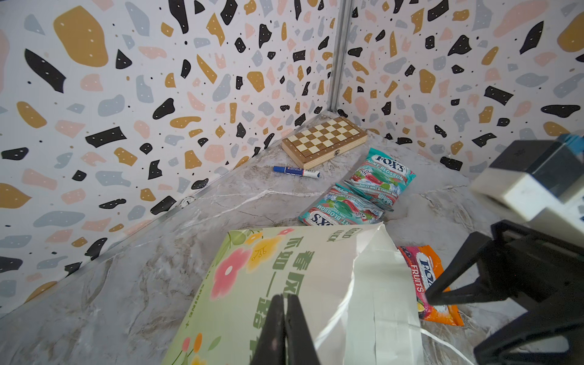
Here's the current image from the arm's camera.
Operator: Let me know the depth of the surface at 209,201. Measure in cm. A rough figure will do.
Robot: In this image, the depth of the surface at 209,201 is roughly 52 cm.
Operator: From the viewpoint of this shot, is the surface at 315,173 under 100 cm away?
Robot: yes
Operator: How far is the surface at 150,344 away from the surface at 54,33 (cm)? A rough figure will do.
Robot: As the crow flies, the surface at 150,344 to the surface at 54,33 is 44 cm.
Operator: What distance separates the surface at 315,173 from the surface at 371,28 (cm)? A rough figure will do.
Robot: In the real scene, the surface at 315,173 and the surface at 371,28 are separated by 44 cm, point to point.
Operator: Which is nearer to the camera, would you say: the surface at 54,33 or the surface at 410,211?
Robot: Looking at the surface at 54,33 and the surface at 410,211, the camera sits closer to the surface at 54,33.
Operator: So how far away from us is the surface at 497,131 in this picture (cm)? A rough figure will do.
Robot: The camera is separated from the surface at 497,131 by 53 cm.
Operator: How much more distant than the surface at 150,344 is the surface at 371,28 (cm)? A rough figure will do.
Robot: The additional distance from the camera to the surface at 371,28, beyond the surface at 150,344, is 26 cm.
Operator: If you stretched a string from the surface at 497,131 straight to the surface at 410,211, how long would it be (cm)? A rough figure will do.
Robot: Measured in 3D, the distance from the surface at 497,131 to the surface at 410,211 is 31 cm.
